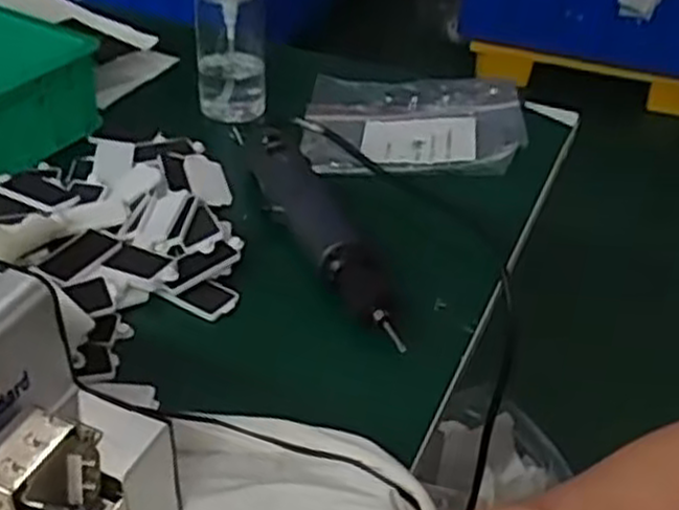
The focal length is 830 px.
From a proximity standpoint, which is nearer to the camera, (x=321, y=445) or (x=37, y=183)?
(x=321, y=445)

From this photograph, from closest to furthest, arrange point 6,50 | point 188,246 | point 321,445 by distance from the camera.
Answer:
point 321,445, point 188,246, point 6,50

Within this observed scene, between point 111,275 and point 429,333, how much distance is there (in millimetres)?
218

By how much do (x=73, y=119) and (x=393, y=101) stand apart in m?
0.29

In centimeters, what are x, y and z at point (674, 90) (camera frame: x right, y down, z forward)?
(85.3, -41.3, 221.4)

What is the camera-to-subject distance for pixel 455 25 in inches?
104.37

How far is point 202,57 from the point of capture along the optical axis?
0.78m

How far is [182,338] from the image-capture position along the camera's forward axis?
56.0cm

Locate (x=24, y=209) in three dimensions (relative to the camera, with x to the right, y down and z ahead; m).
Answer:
(-0.238, -0.033, 0.629)

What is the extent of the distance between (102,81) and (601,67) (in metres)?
1.91

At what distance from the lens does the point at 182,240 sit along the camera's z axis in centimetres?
60.5

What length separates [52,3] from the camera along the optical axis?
0.94 metres

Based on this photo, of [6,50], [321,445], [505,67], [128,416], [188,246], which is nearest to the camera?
[128,416]

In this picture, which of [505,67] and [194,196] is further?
[505,67]

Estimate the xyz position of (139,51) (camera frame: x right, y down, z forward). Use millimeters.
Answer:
(-203, -204, 868)

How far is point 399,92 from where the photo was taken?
2.721ft

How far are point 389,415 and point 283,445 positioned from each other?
67 mm

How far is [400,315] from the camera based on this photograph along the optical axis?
55.4 cm

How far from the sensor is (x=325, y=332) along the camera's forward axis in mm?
541

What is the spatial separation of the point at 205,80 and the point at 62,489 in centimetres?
50.7

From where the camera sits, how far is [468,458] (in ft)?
3.15

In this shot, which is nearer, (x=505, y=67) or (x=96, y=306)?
(x=96, y=306)

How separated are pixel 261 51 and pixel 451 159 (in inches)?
8.52
